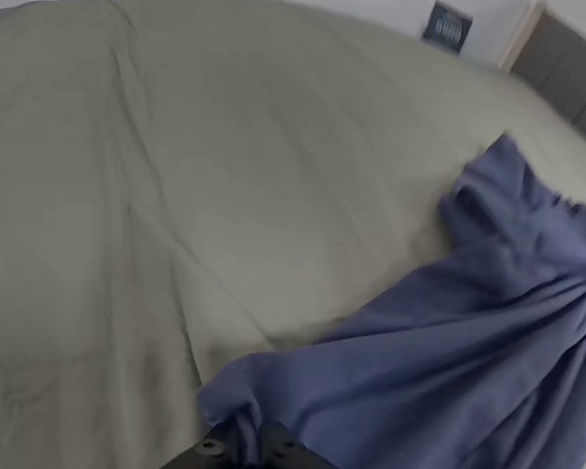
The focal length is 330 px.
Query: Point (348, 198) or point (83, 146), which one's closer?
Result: Point (83, 146)
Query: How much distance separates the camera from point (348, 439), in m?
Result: 0.132 metres
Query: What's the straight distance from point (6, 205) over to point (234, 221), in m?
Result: 0.146 metres
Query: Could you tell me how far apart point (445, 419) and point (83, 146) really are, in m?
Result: 0.285 metres
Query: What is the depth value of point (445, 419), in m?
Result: 0.144 metres
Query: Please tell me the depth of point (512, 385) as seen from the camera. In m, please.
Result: 0.167 metres
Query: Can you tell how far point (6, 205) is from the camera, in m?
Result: 0.154 metres
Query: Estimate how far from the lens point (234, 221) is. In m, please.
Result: 0.203 metres
